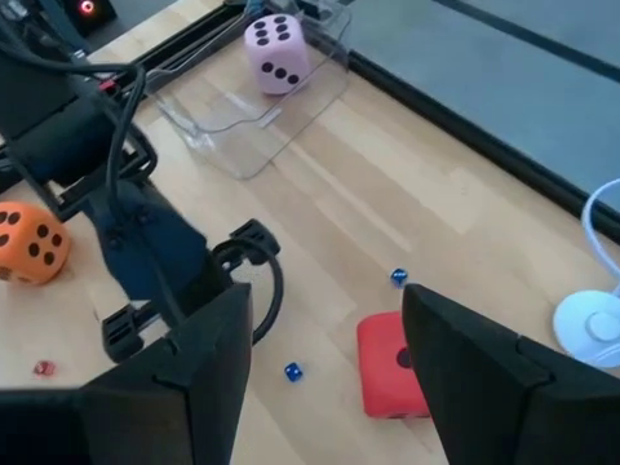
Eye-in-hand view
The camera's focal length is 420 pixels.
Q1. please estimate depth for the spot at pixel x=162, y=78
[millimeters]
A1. approx. 670 mm

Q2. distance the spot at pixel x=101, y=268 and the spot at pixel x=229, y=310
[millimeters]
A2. approx. 497 mm

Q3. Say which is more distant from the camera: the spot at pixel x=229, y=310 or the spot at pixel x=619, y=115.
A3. the spot at pixel x=619, y=115

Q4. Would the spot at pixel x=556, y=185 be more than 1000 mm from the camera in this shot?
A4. no

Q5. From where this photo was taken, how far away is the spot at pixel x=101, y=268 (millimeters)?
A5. approx. 517 mm

